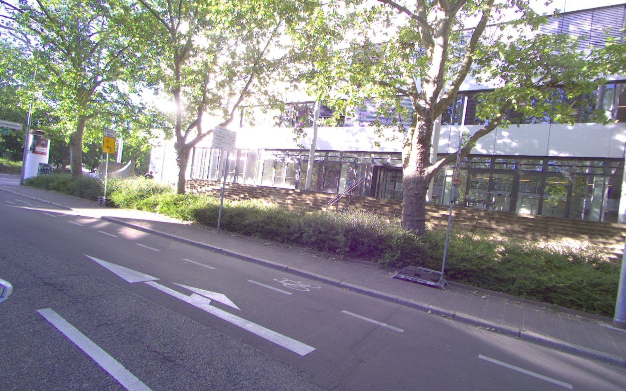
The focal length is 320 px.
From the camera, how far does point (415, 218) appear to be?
8.61 metres

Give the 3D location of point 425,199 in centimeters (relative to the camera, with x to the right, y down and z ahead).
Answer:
(297, -13, 864)

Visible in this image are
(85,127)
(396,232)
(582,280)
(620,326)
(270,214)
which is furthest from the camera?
(85,127)

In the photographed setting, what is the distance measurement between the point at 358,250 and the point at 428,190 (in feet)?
8.25

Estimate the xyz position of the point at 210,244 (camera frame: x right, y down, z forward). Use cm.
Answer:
(-298, 110, 921)

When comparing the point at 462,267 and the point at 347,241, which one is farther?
the point at 347,241

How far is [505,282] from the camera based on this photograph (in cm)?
716

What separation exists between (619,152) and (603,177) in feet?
4.92

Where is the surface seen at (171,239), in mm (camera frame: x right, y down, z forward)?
(-4315, 1037, 9747)

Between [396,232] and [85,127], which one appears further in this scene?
[85,127]

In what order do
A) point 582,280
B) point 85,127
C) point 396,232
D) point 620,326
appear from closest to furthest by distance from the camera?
point 620,326 → point 582,280 → point 396,232 → point 85,127

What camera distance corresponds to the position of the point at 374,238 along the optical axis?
335 inches

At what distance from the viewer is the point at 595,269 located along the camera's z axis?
6.98 metres

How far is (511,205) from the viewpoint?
18.1 meters

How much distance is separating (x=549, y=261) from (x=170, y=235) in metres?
10.2

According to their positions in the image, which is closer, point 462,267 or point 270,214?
point 462,267

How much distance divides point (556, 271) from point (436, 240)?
261 centimetres

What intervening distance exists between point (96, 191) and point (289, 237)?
12029 mm

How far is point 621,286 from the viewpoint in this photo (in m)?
5.95

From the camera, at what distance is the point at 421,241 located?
8.26 m

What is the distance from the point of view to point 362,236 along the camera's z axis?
8.79 metres

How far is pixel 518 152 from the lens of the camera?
17.9 m

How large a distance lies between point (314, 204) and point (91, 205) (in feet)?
36.0
